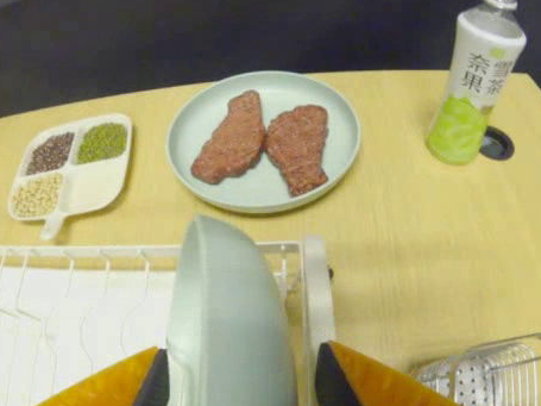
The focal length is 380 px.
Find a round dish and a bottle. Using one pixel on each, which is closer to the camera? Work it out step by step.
Round dish: at (255, 194), depth ≈ 40.1 cm
Bottle: at (492, 39), depth ≈ 23.2 cm
Depths: 23.2 < 40.1
Closer to the camera: bottle
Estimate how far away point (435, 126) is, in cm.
36.6
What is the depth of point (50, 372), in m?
0.29
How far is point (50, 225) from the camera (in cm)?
39.1
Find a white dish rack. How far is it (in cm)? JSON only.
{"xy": [17, 316], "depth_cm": 32.8}
